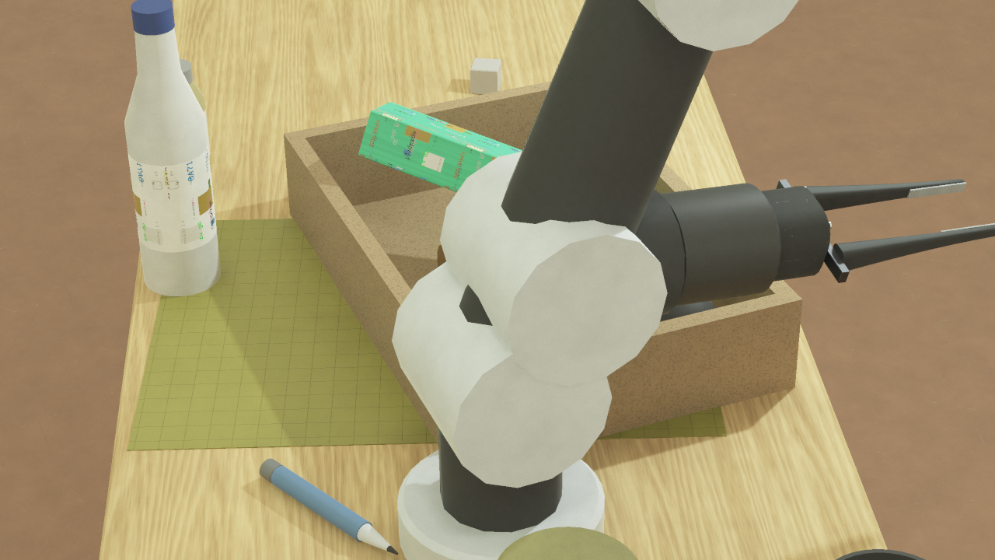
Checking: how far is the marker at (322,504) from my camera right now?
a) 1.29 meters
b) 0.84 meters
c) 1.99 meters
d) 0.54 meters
a
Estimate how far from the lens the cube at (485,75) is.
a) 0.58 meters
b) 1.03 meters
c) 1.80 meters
c
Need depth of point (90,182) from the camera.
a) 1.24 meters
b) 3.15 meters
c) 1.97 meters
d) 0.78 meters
b
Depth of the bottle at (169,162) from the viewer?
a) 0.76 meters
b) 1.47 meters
b
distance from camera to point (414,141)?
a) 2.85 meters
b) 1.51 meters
b
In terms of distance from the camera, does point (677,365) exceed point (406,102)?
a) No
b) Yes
a
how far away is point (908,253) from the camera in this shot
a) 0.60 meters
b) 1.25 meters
b
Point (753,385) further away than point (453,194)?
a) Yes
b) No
b
